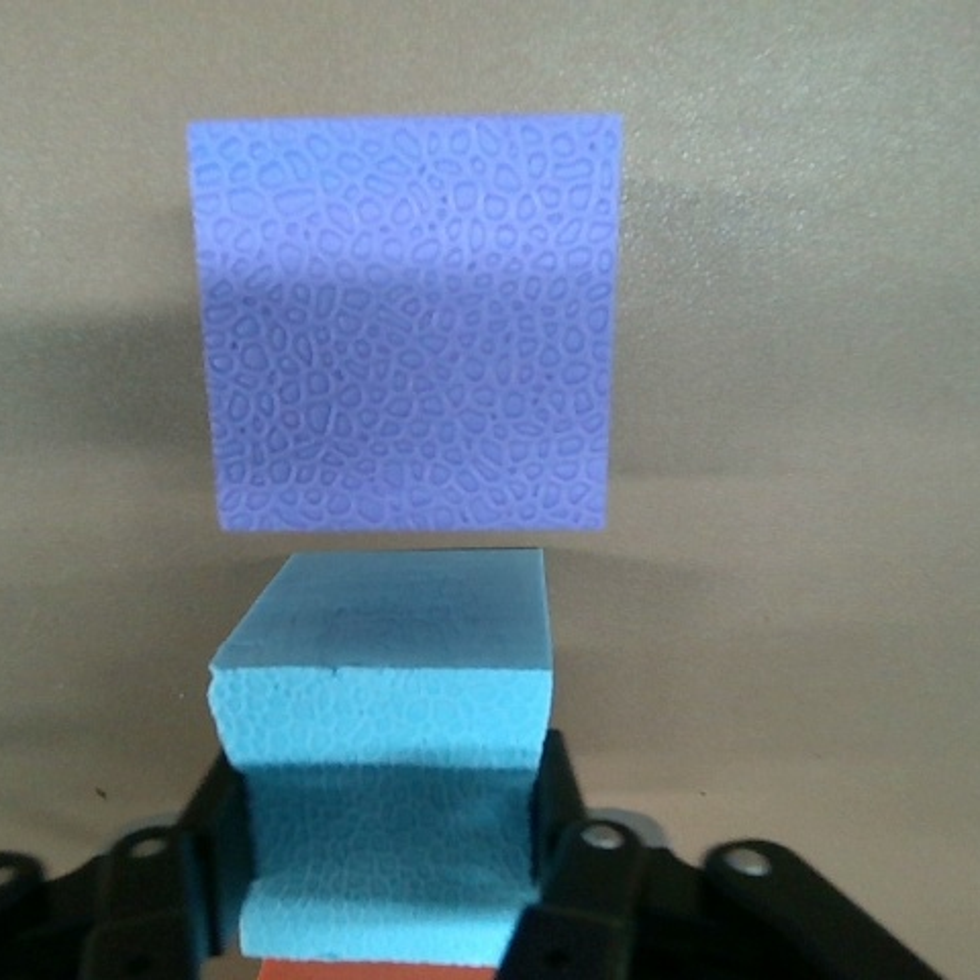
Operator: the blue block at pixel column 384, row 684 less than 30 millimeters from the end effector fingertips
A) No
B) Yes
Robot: A
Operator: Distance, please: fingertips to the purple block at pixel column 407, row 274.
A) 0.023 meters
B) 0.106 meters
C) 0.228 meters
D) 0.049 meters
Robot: B
